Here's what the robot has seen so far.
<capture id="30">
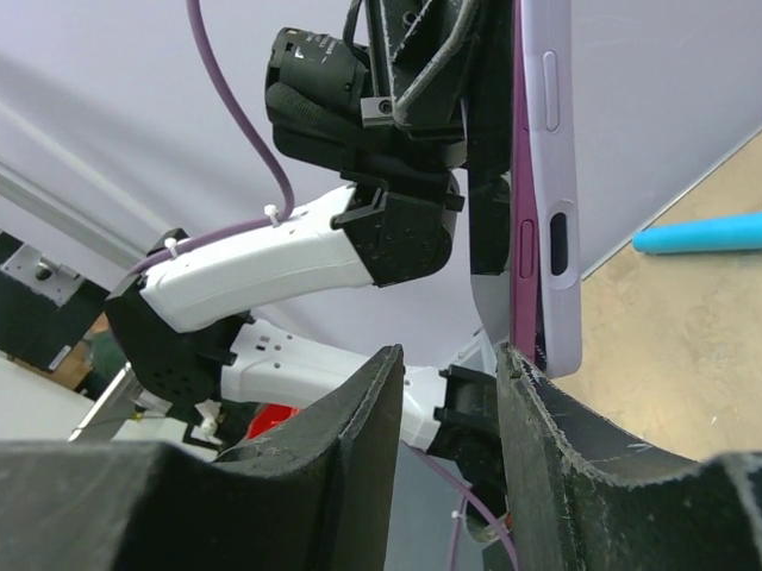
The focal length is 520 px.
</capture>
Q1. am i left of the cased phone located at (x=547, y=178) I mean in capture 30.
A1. Yep

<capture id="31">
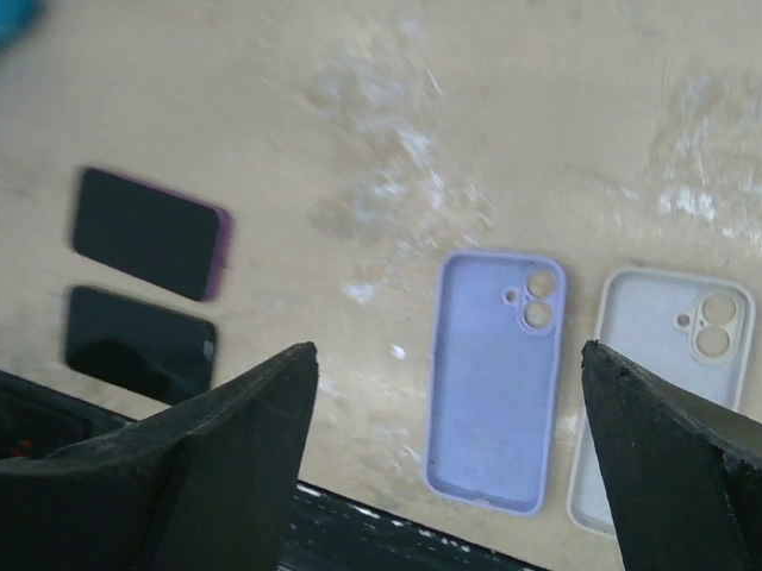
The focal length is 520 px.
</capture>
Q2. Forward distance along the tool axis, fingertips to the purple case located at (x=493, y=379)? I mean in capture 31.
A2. 9.2 centimetres

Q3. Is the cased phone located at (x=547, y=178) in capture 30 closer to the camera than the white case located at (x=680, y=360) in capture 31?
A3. Yep

